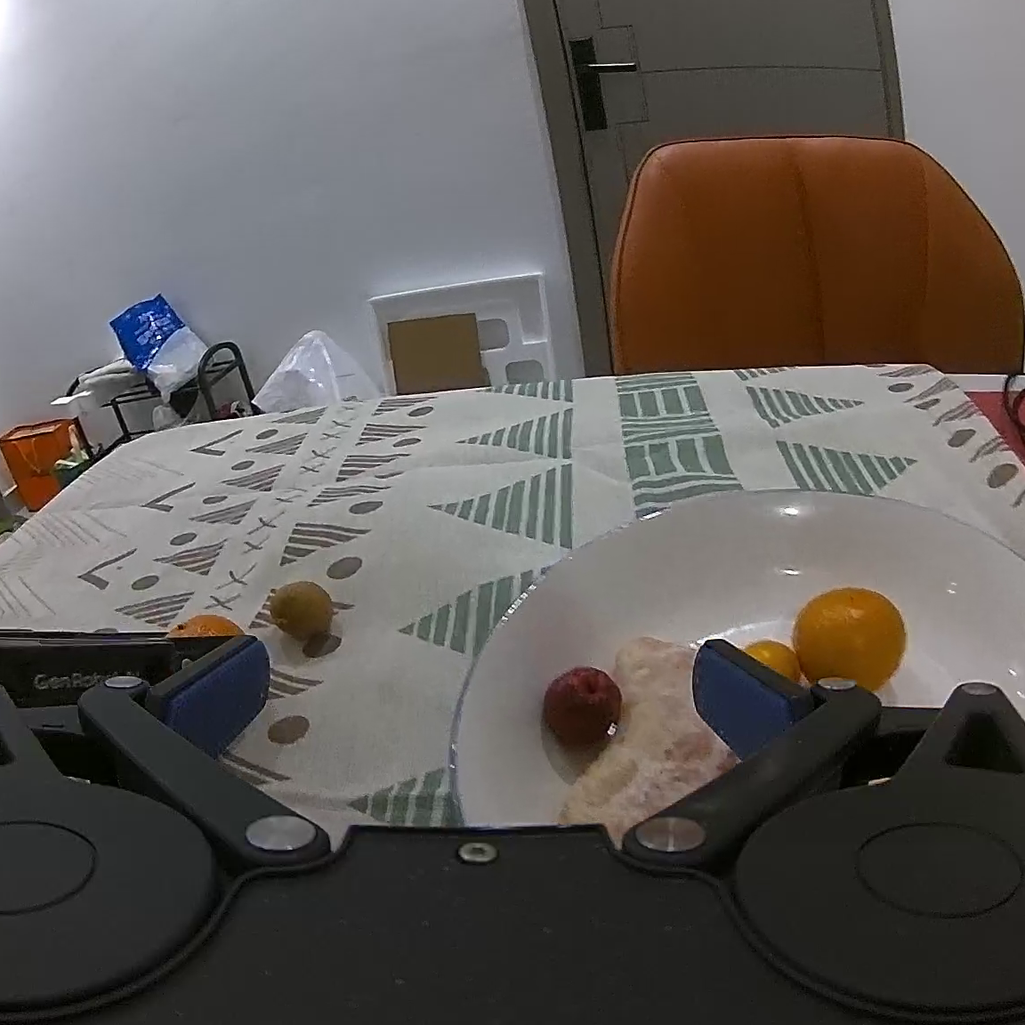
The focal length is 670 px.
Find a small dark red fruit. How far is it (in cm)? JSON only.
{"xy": [581, 704], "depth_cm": 19.3}
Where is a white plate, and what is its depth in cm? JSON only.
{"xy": [993, 555], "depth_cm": 18.5}
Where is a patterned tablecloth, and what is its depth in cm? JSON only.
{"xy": [504, 466], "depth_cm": 37.6}
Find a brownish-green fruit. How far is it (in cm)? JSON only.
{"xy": [301, 606], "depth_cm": 27.7}
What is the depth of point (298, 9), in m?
1.349
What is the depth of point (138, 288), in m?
1.847
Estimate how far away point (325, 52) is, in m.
1.408
